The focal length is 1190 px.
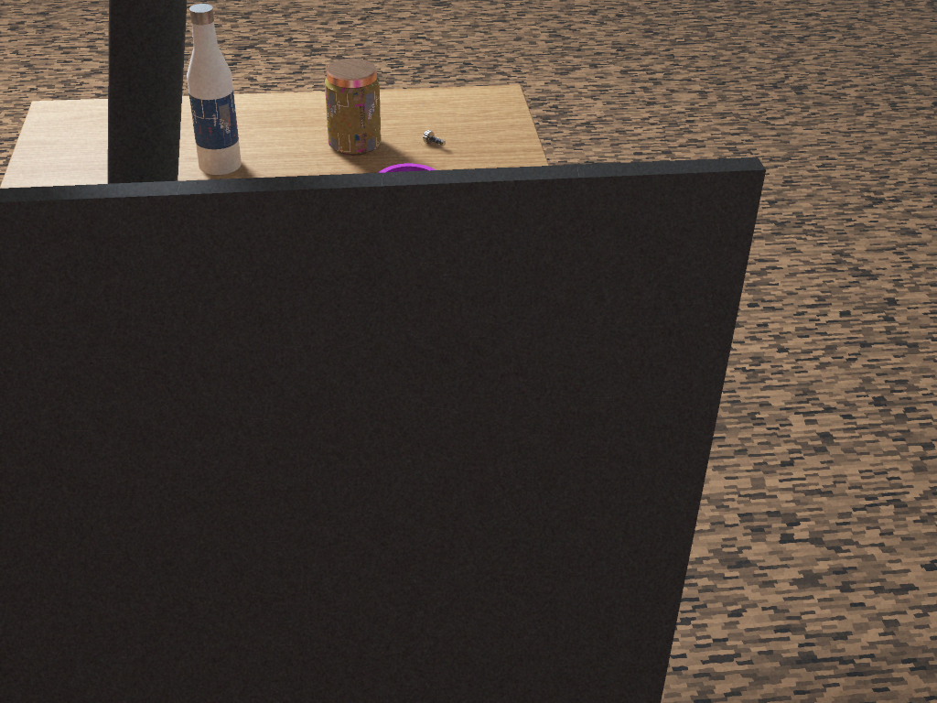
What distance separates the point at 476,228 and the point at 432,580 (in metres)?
0.39

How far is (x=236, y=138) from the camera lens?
1663 mm

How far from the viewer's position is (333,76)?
1.66 meters

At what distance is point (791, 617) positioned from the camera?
2166 millimetres

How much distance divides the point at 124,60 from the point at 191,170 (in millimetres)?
601

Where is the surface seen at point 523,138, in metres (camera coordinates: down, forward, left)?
(-0.318, 1.777, -0.083)

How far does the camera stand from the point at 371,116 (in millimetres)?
1694

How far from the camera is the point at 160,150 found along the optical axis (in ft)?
3.77

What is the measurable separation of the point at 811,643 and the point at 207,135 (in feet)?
4.46

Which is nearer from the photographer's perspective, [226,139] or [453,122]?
[226,139]

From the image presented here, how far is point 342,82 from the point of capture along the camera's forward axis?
1654 millimetres

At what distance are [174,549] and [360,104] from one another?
81.2 centimetres

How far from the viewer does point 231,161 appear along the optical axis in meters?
1.67

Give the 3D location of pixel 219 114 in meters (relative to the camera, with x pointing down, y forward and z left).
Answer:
(-0.322, 1.619, 0.340)

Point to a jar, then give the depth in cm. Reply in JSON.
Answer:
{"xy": [352, 106], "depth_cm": 167.2}

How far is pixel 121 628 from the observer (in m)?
1.12

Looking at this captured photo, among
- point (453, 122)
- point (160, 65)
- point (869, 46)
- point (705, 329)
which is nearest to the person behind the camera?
point (705, 329)

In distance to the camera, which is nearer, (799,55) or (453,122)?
(453,122)
